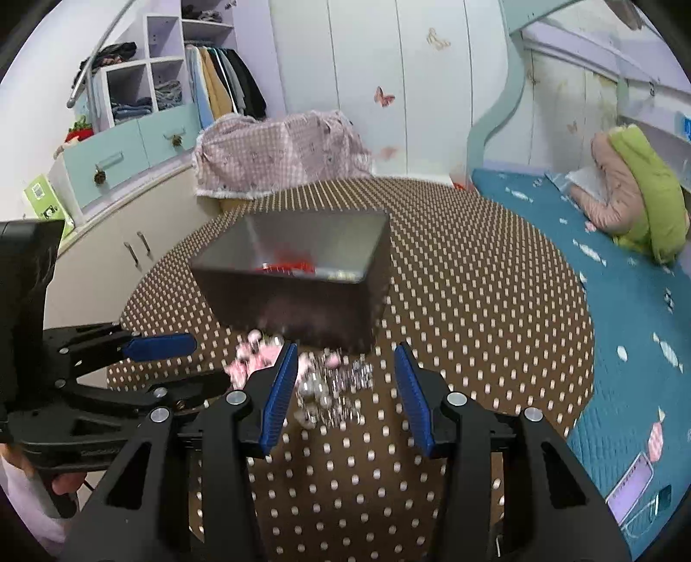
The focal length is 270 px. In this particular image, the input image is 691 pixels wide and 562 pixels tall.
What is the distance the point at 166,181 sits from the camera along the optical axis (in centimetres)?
84.8

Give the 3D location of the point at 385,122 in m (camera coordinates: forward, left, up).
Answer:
(1.369, -0.237, 0.937)

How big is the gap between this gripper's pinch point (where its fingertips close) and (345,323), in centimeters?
4.0

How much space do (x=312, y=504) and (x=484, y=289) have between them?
21.7cm

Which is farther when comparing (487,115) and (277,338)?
(487,115)

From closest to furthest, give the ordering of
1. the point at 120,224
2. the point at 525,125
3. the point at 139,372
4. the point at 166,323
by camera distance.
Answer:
1. the point at 139,372
2. the point at 166,323
3. the point at 120,224
4. the point at 525,125

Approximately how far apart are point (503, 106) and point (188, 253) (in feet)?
5.421

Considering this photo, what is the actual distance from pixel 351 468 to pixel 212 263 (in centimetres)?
19.0

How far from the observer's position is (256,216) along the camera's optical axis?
9.90 inches

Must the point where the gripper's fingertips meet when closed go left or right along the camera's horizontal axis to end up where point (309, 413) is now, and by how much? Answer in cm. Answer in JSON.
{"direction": "left", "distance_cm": 2.3}

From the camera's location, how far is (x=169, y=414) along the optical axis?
0.200 ft

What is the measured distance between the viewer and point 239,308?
19.4cm

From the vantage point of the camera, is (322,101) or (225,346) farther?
(322,101)

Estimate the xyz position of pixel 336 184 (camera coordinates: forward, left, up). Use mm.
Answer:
(500, 16, 189)

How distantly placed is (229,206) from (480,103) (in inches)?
58.21

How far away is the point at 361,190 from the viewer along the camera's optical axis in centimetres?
45.5

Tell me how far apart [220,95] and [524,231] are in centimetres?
142.1

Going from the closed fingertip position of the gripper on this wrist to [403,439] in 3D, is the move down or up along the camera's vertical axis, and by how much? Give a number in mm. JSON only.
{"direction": "down", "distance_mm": 55}

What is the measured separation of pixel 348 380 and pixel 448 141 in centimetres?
159.5

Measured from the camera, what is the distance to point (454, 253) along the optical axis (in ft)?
0.890

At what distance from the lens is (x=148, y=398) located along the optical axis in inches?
3.68

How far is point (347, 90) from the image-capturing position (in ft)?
4.201

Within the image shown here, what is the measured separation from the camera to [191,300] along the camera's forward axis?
26.2cm

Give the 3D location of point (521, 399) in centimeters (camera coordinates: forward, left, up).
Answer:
(13.4, -11.6, -7.7)

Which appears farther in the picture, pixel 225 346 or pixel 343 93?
pixel 343 93

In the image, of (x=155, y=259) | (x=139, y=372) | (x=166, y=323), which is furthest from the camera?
(x=155, y=259)

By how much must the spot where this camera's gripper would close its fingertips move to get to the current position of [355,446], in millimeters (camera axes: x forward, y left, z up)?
(4, -5, -59)
